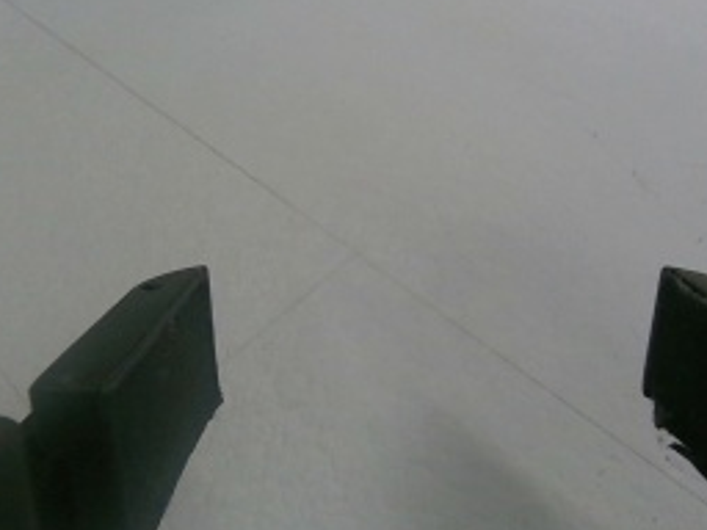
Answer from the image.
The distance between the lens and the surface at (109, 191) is 20.4 cm.
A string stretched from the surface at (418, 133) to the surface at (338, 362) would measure 9.7 cm.
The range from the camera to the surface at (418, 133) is 21.6 cm.
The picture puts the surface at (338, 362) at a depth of 16.0 cm.
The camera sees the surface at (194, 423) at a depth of 8.9 cm.
